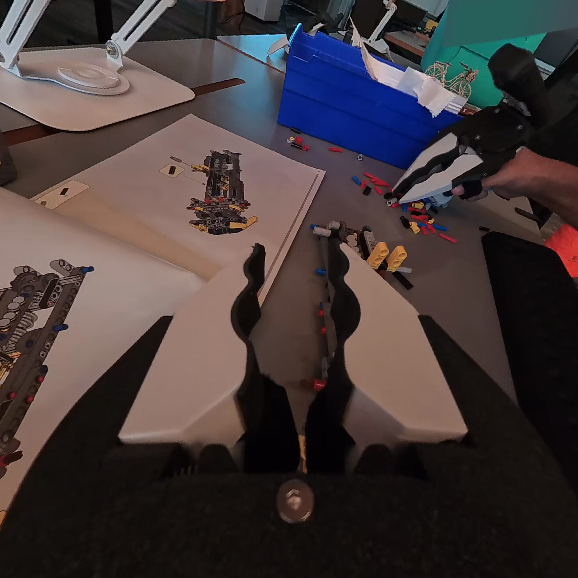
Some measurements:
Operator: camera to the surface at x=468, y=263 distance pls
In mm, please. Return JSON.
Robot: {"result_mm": 376}
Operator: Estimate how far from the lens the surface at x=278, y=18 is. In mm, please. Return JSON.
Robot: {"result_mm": 4513}
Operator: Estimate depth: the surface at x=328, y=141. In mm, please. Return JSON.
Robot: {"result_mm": 492}
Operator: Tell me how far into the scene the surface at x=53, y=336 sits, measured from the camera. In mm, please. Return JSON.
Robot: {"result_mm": 175}
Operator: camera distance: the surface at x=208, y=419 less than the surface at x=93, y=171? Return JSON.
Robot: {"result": true}
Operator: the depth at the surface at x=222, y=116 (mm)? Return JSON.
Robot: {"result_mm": 442}
